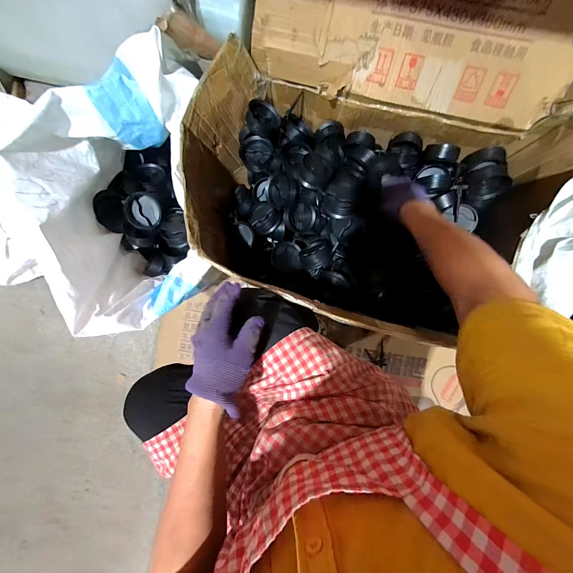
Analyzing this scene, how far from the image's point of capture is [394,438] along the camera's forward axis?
25.3 centimetres

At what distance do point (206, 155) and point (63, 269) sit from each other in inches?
13.25

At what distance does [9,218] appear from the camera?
78.5cm

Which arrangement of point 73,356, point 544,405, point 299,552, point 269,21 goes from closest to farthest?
point 544,405 < point 299,552 < point 269,21 < point 73,356

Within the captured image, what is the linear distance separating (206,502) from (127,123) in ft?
2.05

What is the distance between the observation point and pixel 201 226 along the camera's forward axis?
19.45 inches

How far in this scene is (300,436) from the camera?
330mm

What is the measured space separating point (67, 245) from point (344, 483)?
1.823ft

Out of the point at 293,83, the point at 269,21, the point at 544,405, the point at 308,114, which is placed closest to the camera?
the point at 544,405

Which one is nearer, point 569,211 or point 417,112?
point 569,211

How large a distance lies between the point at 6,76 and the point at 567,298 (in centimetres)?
138.7

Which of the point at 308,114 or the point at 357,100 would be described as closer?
the point at 357,100

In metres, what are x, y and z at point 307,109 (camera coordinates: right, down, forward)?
(0.048, -0.400, 0.574)

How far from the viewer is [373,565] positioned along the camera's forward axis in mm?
166

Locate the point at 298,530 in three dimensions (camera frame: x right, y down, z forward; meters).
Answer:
(0.009, 0.197, 0.205)

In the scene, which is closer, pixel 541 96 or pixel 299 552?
pixel 299 552

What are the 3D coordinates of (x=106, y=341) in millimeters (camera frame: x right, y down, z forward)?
(-576, 176, 814)

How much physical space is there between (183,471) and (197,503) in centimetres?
3.4

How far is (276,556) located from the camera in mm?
204

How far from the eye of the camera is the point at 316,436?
0.33m

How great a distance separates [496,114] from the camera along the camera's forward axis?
18.47 inches

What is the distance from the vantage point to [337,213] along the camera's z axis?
1.637ft

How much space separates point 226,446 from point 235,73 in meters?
0.66
